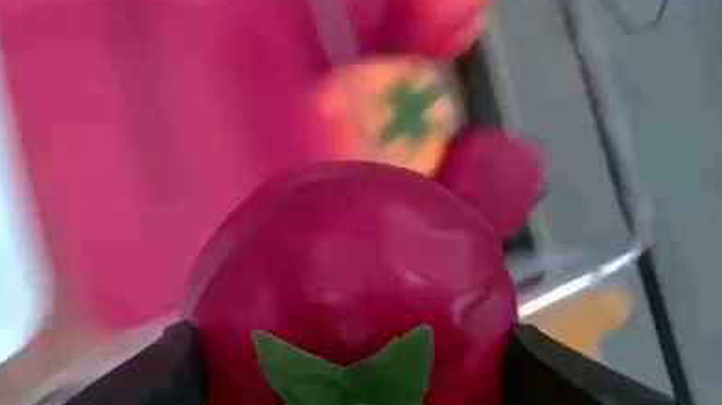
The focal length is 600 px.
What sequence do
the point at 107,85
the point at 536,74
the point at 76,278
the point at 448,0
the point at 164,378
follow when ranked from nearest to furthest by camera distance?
the point at 164,378 < the point at 76,278 < the point at 107,85 < the point at 448,0 < the point at 536,74

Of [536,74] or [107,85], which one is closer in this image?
[107,85]

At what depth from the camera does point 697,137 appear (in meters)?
2.044

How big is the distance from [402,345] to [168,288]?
0.231 meters

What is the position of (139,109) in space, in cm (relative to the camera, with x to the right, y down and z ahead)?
(-11.6, -4.8, 30.5)

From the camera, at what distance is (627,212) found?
1.802 metres

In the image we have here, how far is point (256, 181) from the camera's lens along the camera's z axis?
32.3 cm

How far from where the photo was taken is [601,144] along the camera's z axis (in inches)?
71.37

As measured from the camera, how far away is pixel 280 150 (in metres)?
0.301

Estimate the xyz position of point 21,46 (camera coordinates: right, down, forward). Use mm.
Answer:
(-166, -76, 281)

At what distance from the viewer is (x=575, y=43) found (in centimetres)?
185.5

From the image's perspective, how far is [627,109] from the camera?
1901 mm

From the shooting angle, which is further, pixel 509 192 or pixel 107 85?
pixel 509 192

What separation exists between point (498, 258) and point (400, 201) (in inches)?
0.77

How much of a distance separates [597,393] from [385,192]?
42 millimetres

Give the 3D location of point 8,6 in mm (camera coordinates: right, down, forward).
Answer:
(-172, -96, 282)

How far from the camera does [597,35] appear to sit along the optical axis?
6.274 feet

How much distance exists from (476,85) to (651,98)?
5.822 feet

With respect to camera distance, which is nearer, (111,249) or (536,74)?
(111,249)

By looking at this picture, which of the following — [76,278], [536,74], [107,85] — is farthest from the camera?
[536,74]

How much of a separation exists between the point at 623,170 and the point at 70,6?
5.836 ft

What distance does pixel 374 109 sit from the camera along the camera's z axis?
0.305 meters

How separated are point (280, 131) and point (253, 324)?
21.7cm
